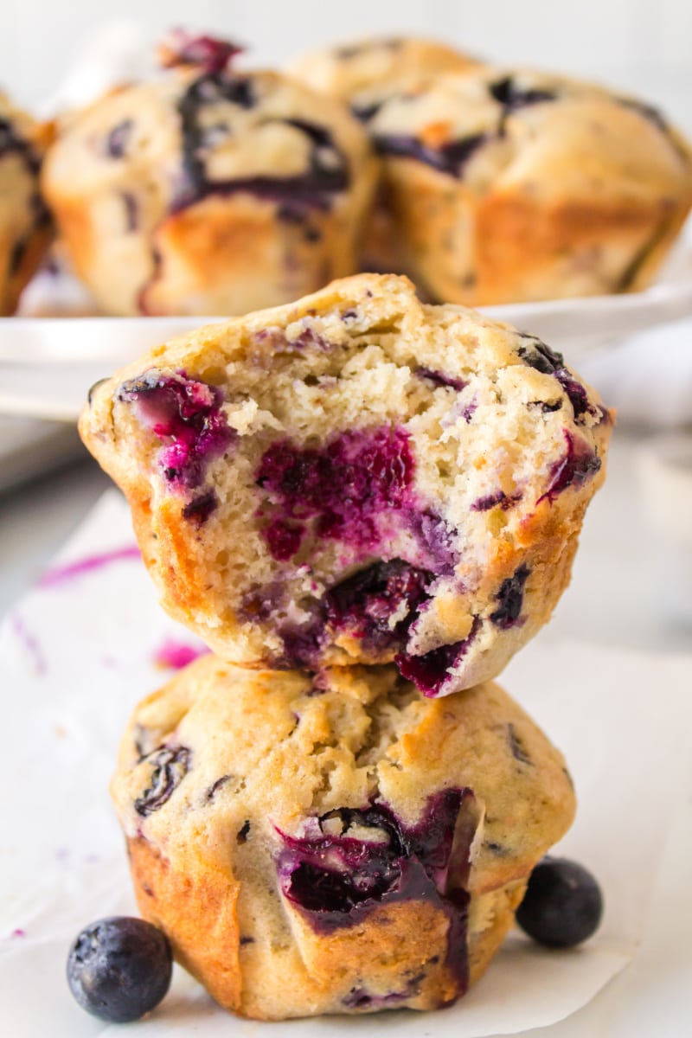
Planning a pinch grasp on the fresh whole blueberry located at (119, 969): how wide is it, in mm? 15 millimeters
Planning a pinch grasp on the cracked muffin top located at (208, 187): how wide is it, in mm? 67 millimeters
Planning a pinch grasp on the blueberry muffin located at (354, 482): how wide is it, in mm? 70 millimeters
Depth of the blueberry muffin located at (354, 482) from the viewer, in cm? 25.6 centimeters
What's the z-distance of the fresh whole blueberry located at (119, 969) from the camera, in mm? 250 millimeters
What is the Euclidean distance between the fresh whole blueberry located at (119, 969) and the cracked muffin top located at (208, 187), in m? 0.172 meters
